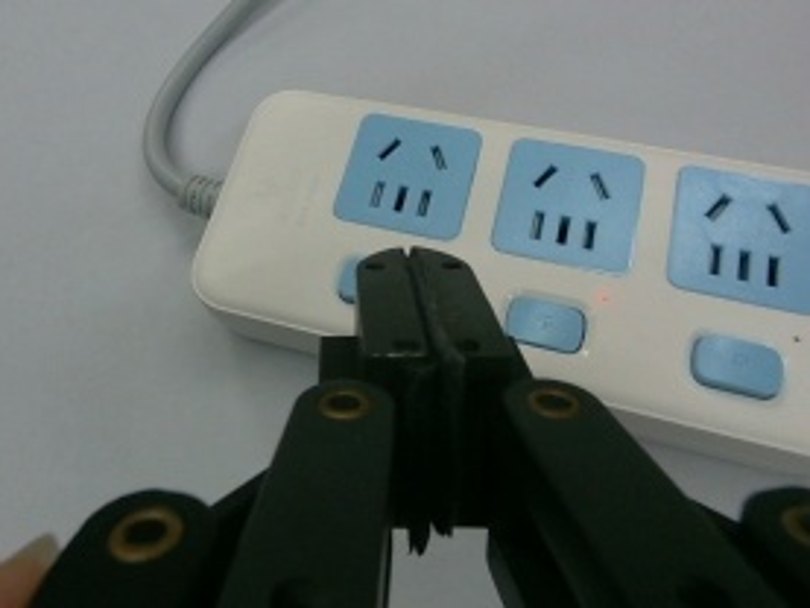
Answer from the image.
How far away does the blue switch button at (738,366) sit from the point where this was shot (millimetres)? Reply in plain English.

From the viewpoint of this photo, the blue switch button at (738,366) is 140 mm away.

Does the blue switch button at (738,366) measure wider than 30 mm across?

nope

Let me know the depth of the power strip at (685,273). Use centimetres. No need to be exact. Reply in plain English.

In camera coordinates, the power strip at (685,273) has a depth of 15 cm.

